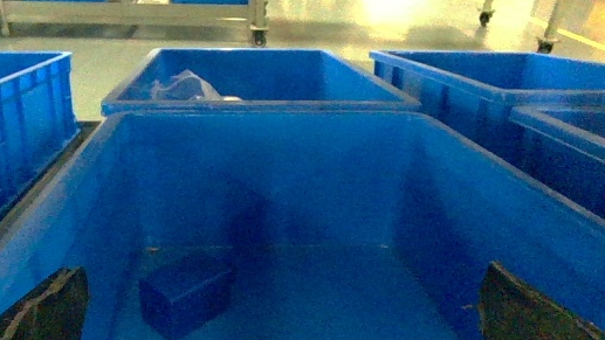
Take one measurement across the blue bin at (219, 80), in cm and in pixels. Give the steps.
Physical size ≈ 34.3 cm
Opposite edges: (121, 82), (374, 77)
Size in pixels = √((374 - 121)² + (82 - 77)²) = 253 px
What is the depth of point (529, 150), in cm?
48.0
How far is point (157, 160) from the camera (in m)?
0.489
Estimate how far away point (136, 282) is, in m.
0.466
